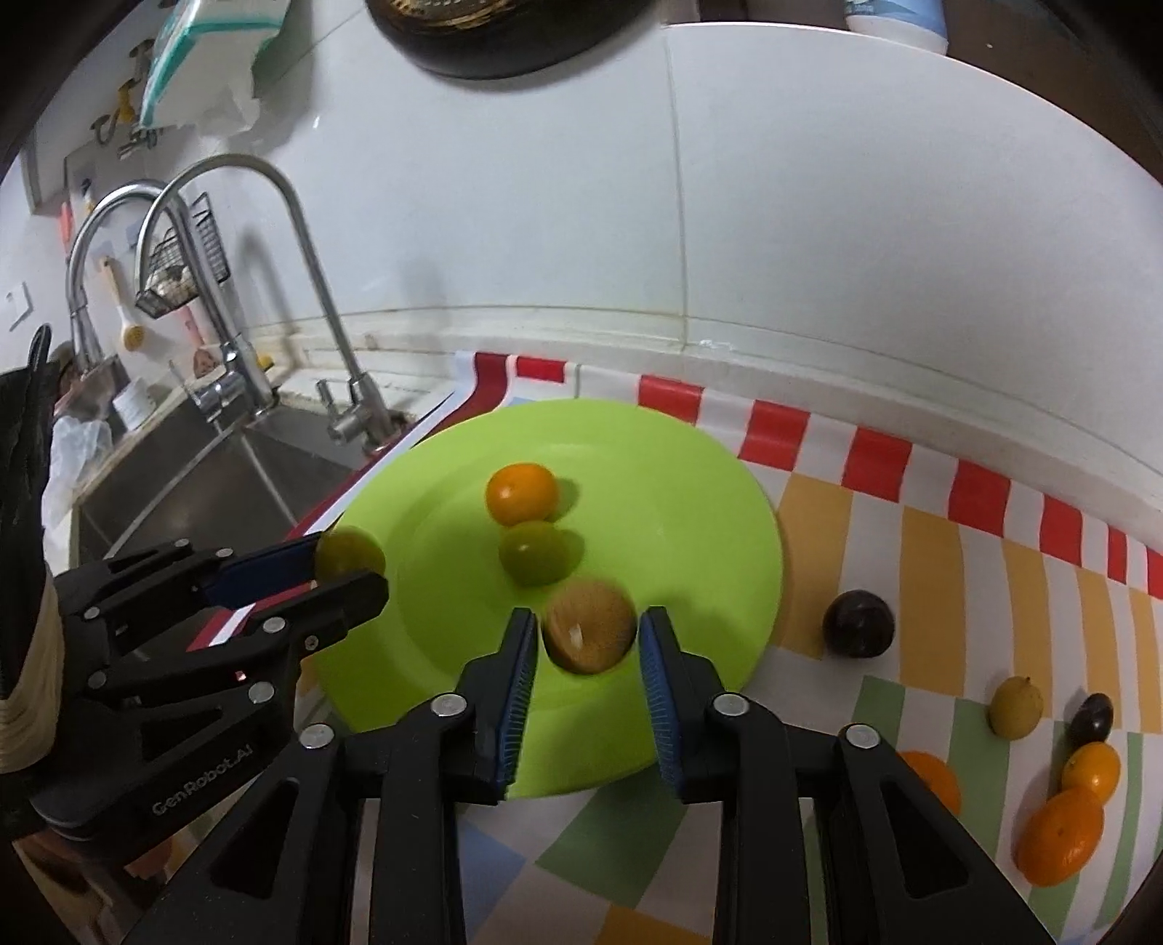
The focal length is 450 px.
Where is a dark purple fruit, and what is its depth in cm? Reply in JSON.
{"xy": [858, 624], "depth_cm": 14.0}
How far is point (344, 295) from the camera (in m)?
0.38
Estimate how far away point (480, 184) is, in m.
0.24
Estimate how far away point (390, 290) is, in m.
0.34
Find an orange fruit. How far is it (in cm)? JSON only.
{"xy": [521, 495], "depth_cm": 20.6}
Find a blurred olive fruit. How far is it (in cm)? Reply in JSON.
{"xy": [348, 555], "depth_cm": 15.2}
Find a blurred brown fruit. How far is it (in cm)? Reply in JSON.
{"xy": [589, 629], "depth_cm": 10.5}
